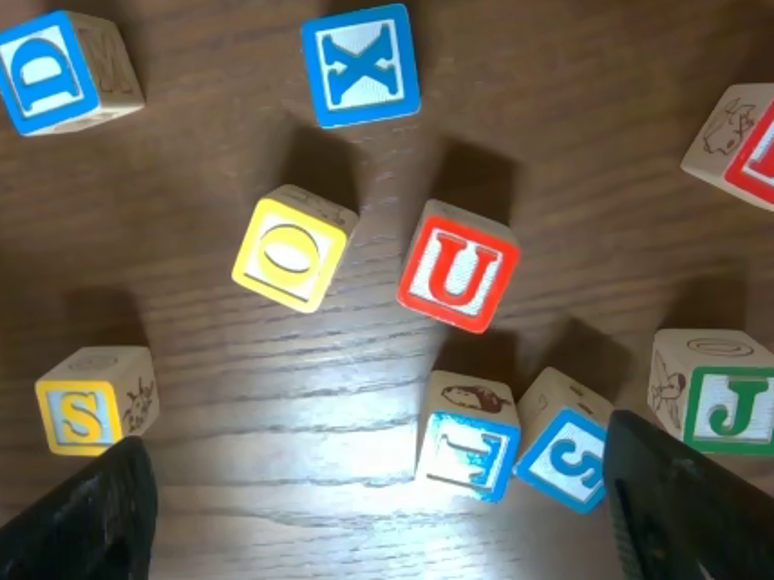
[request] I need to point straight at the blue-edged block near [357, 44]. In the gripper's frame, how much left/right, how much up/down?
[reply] left: 0.1 inches, then up: 2.3 inches
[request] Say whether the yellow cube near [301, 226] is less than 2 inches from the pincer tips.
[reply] no
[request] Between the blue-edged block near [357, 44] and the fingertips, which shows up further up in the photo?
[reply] the blue-edged block near [357, 44]
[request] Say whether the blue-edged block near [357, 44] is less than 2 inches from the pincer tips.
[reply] no
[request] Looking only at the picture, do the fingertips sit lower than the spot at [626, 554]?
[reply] no
